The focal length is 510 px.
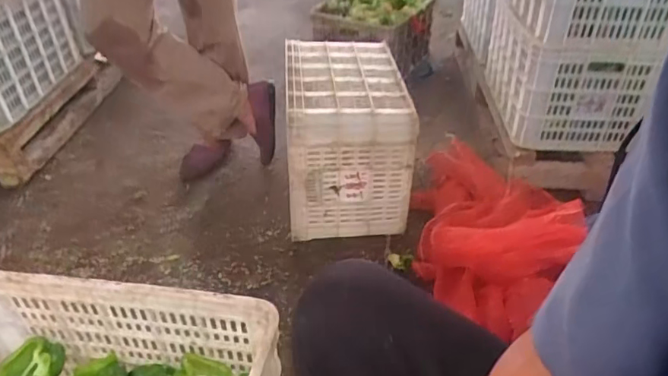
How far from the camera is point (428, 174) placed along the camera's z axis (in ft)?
5.071

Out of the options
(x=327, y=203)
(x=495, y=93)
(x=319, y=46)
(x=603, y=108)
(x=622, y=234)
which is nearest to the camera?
(x=622, y=234)

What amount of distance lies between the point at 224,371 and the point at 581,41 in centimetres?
110.6

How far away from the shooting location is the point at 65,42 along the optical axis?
1767 millimetres

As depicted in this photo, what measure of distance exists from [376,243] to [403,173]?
0.200 m

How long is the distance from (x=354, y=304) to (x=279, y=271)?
2.254 ft

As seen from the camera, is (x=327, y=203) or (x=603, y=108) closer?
(x=327, y=203)

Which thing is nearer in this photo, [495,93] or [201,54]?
[201,54]

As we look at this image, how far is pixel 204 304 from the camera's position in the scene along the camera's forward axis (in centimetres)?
76.4

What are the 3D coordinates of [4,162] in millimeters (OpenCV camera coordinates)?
(-886, -66, 1441)

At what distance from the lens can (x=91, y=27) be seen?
1.252m

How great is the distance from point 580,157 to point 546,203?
27.9 cm

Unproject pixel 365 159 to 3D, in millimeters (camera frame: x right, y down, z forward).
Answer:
(71, -63, 1158)

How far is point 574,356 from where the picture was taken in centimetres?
31.3

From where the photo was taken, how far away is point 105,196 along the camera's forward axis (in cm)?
146.7

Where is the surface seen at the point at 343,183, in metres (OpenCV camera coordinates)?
(0.024, -0.010, 1.182)

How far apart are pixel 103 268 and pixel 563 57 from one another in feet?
3.992

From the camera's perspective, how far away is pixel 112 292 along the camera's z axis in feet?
2.578

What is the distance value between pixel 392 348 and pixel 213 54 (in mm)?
1119

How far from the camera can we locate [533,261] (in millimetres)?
948

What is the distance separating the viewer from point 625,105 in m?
1.320

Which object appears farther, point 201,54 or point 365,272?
point 201,54

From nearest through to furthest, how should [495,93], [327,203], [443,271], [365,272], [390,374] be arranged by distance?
[390,374] → [365,272] → [443,271] → [327,203] → [495,93]
